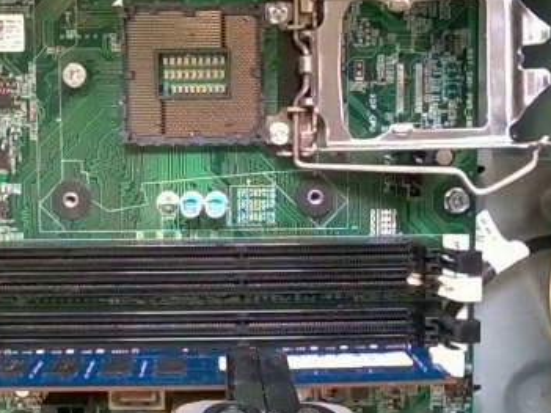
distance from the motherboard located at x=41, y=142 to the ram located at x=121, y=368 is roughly 7.2 cm
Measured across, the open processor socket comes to 4.0 cm.
